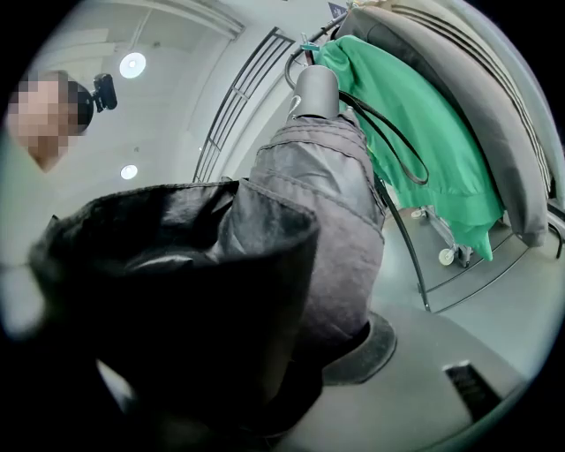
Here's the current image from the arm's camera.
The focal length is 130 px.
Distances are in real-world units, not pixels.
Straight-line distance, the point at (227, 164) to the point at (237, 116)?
~0.98m
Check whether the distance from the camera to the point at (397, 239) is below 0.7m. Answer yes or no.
no
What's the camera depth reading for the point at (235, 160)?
~2.41m
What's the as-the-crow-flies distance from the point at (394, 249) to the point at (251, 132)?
~2.75m
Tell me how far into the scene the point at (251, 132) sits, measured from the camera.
~2.01m
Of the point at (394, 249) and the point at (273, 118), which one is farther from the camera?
the point at (273, 118)
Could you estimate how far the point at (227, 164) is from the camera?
~2.53m
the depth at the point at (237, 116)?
~2.08m
